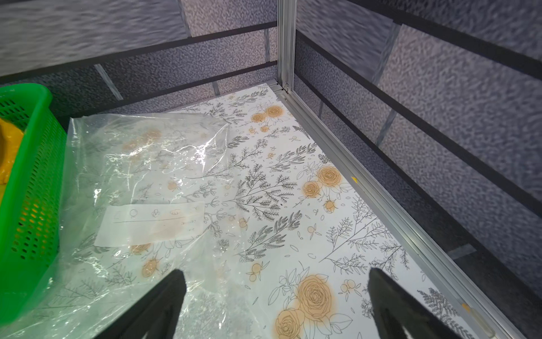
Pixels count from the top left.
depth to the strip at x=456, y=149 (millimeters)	234
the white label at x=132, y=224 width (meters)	0.058
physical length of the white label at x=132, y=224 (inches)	6.1
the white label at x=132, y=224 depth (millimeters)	283
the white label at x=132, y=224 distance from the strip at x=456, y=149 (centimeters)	45.0
